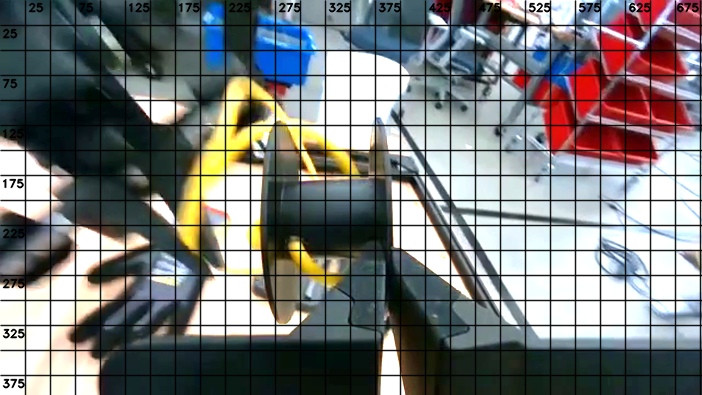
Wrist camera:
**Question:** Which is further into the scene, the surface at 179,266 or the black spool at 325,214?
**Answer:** The surface at 179,266, I'd say.

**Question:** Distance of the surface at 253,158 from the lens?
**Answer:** 0.64 m, roughly.

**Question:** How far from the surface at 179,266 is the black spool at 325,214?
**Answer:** They're about 0.36 m apart.

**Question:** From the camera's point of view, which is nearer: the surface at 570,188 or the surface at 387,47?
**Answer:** It's the surface at 387,47.

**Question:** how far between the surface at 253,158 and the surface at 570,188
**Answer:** That's roughly 3.13 m.

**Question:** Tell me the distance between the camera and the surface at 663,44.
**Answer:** It's about 2.46 m away.

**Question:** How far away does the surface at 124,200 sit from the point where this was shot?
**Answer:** Somewhere near 0.19 m.

